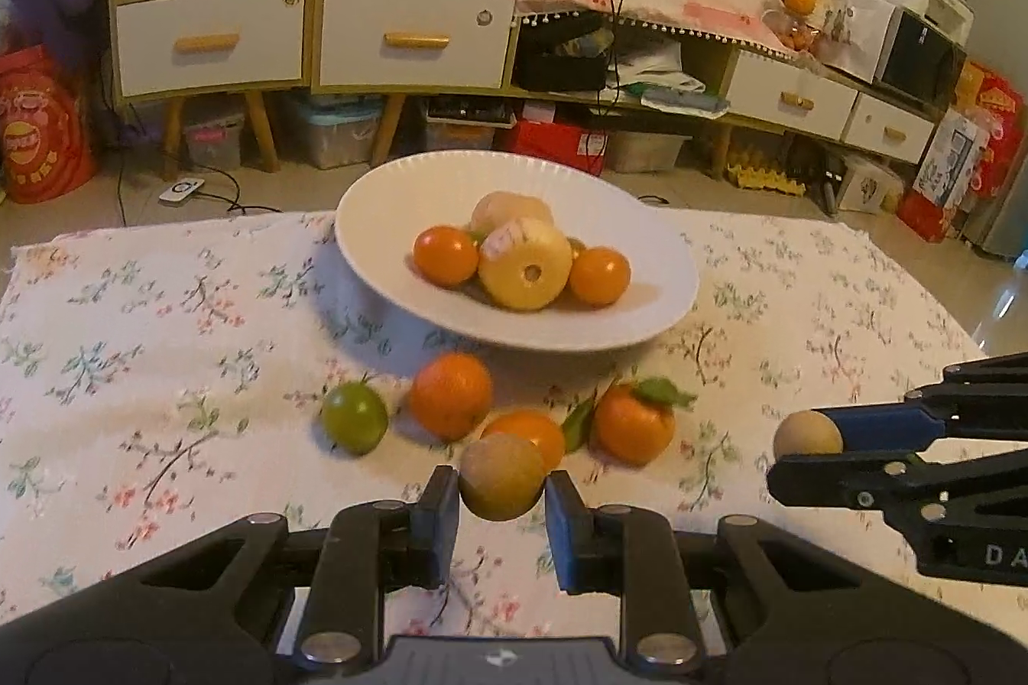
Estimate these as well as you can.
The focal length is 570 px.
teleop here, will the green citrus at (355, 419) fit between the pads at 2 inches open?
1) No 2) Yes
2)
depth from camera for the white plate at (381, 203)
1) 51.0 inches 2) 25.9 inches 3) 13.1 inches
3)
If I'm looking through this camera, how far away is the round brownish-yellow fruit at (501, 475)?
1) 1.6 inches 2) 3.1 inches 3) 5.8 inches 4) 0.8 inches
3)
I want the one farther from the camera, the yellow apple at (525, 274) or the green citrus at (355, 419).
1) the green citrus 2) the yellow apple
2)
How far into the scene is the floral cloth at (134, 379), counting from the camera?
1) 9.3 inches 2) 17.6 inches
1)
